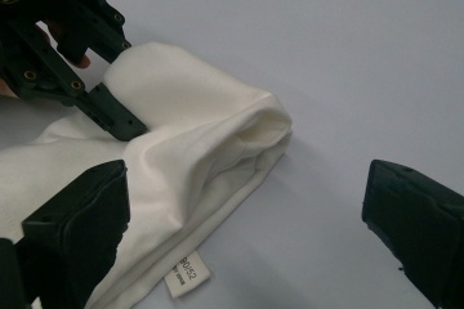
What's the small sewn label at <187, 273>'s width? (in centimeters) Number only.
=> 1.5
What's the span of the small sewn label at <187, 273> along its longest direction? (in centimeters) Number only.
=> 2.1
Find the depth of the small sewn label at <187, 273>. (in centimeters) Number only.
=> 14.1
